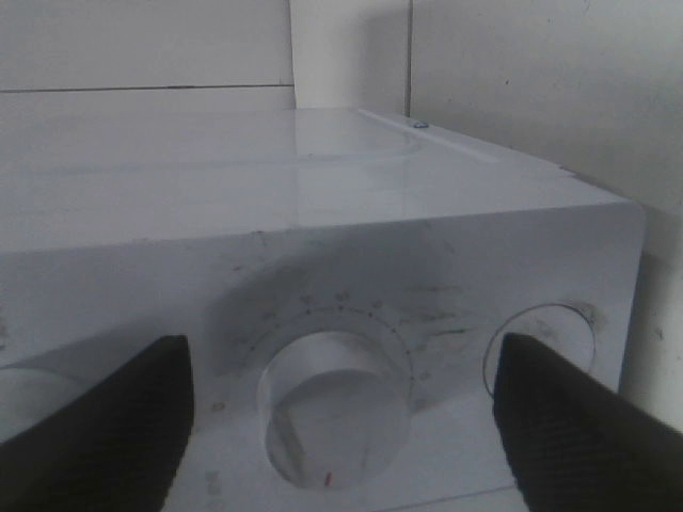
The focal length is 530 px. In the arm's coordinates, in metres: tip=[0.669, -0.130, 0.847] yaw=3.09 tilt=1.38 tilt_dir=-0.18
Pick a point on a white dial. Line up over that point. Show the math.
White dial: pixel (335, 399)
Going straight down, the gripper lands at: (342, 373)
Offset right in the image ≈ -0.004 m
Offset up in the image ≈ -0.008 m
Image right, in the arm's axes = (cos(yaw), sin(yaw)) = (cos(3.09), sin(3.09)) = (-0.999, 0.052)
Image up, in the arm's axes = (-sin(yaw), cos(yaw)) = (-0.052, -0.999)
Move = offset right × image right + offset up × image up = -0.004 × (-0.999, 0.052) + (-0.008) × (-0.052, -0.999) = (0.004, 0.008) m
Target = tip + move = (0.669, -0.130) + (0.004, 0.008) = (0.673, -0.122) m
Length of the move = √(0.004² + 0.008²) = 0.009 m
Already lined up (within 0.02 m)? 0.009 < 0.02, so yes
